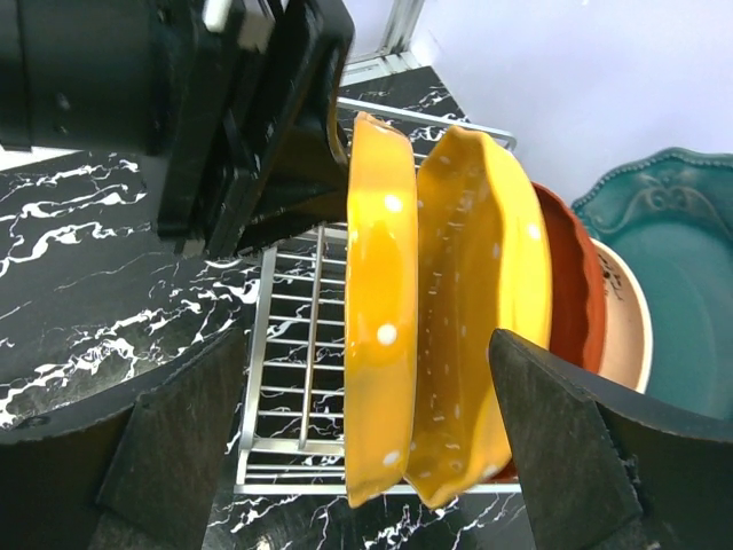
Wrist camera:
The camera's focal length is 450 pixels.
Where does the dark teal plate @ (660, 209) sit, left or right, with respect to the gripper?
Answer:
Right
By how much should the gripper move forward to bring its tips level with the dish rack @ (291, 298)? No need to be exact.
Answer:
~23 cm
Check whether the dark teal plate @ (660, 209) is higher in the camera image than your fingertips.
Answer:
Yes
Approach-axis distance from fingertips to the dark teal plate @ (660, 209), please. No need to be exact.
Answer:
~12 cm
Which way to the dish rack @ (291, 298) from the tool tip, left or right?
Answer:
Left
